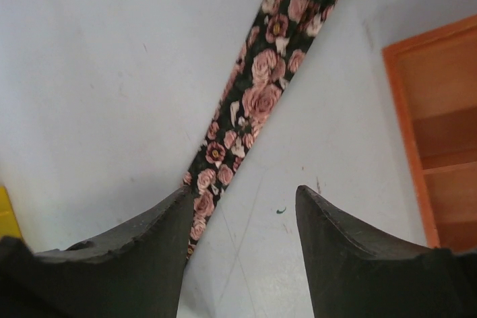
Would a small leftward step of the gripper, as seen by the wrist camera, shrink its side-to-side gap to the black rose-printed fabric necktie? no
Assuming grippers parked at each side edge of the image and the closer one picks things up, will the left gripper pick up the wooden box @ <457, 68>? no
